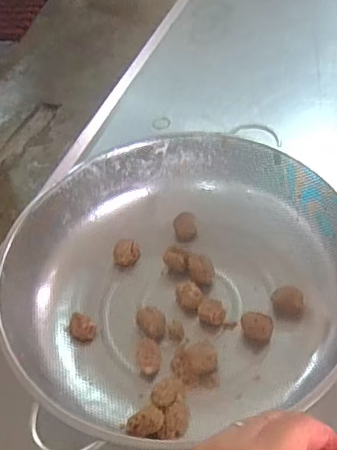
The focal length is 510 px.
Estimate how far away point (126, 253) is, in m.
0.66
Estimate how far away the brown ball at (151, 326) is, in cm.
59.9
